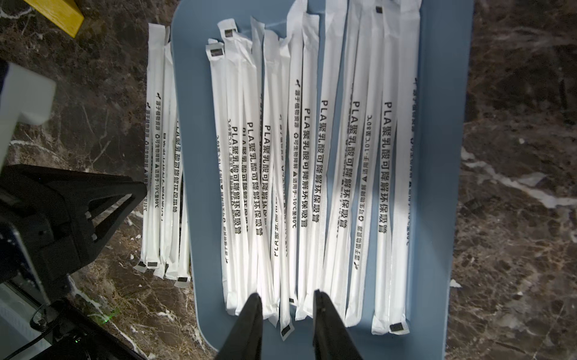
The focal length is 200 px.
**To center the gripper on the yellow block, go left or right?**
left

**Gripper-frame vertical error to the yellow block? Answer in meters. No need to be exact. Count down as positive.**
-0.15

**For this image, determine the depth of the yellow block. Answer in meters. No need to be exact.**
0.23

